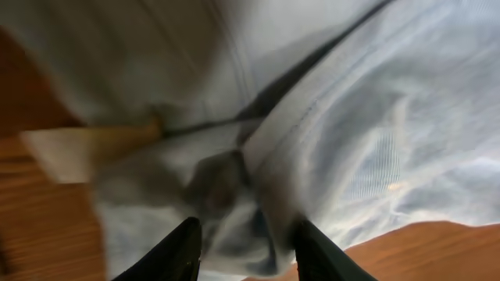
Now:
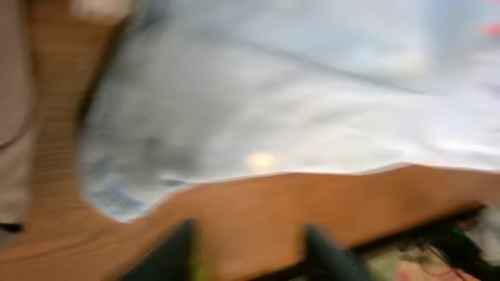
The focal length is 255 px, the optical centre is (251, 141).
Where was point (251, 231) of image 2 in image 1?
out of view
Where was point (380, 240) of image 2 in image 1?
out of view
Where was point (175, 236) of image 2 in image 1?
on the gripper
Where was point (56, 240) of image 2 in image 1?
out of view
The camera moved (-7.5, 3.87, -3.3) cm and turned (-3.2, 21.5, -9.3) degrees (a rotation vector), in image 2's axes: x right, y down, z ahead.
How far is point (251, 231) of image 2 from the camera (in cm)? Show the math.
Match in image 1: out of view, so can't triangulate
Depth by eye ~ 25.7 cm
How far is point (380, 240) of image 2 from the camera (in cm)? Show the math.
Match in image 1: out of view, so can't triangulate
Depth by eye ~ 45.8 cm
